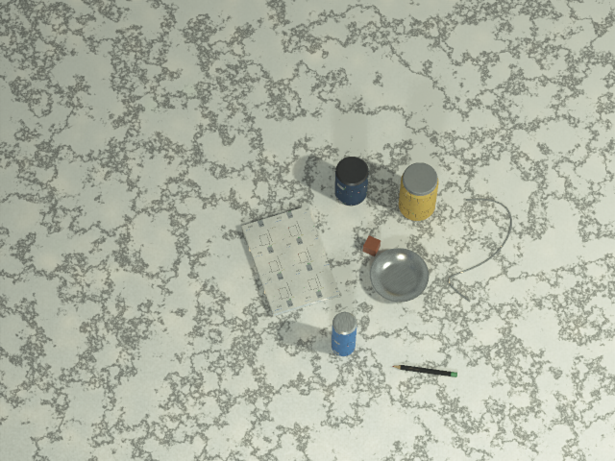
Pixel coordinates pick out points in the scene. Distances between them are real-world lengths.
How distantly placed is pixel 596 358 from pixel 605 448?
0.209 metres

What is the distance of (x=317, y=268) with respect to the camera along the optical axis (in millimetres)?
4699

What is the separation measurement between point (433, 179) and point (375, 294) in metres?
0.288

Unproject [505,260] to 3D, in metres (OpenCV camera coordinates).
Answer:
(0.446, 0.068, 4.729)

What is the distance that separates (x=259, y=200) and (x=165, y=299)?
12.65 inches

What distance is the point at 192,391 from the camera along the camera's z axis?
15.055 feet

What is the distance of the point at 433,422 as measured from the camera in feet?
14.971

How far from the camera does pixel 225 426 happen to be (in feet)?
14.942

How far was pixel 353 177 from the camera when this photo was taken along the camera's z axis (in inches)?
184.72

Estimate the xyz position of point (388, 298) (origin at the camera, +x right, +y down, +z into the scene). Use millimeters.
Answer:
(180, 150, 4665)

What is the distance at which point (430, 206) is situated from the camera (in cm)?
471.1

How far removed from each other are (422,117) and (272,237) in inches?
18.44

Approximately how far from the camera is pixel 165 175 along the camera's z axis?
4813 mm

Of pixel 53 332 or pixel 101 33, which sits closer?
pixel 53 332

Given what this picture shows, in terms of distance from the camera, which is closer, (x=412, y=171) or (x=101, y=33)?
(x=412, y=171)

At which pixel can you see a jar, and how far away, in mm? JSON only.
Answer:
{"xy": [418, 191], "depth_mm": 4644}

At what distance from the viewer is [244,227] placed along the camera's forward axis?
15.556 feet

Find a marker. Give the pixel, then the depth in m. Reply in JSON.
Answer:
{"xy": [427, 371], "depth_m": 4.602}
